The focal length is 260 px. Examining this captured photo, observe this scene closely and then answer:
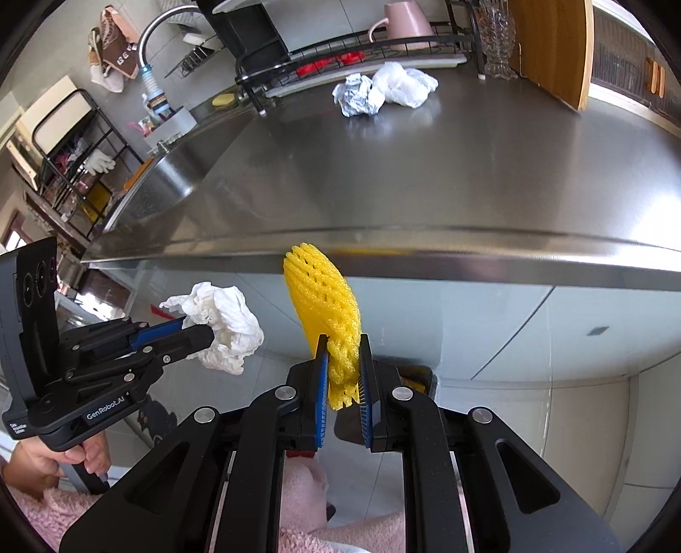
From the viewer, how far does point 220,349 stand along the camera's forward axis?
0.16 metres

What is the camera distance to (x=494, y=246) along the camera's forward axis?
14.4 cm

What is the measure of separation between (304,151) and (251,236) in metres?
0.12

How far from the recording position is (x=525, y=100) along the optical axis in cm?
21.4

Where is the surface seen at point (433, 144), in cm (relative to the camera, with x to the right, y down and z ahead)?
(8.8, -12.7, 21.1)

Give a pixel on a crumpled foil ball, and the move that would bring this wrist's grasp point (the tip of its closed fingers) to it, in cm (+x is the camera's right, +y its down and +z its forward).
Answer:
(356, 96), offset (1.8, -25.0, 12.1)

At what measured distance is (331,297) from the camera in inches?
4.90

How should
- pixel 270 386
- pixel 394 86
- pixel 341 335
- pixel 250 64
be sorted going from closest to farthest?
pixel 341 335, pixel 394 86, pixel 250 64, pixel 270 386

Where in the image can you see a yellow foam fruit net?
(326,304)

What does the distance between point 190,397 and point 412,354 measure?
117.1 centimetres

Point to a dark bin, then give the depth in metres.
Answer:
(419, 377), 0.623 metres

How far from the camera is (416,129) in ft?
0.76

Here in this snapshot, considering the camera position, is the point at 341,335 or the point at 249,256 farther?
the point at 249,256

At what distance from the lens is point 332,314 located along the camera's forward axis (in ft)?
0.39

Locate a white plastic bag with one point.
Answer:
[407,85]

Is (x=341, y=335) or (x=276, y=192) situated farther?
(x=276, y=192)

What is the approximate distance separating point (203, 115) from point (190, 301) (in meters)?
0.83

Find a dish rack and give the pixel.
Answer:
[353, 51]

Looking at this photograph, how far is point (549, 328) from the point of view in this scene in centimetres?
26.3

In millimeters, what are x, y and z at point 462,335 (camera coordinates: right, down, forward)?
(179, 82, 348)

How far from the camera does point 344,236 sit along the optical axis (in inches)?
7.39

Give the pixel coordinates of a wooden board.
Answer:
(553,47)

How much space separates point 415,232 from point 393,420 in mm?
128
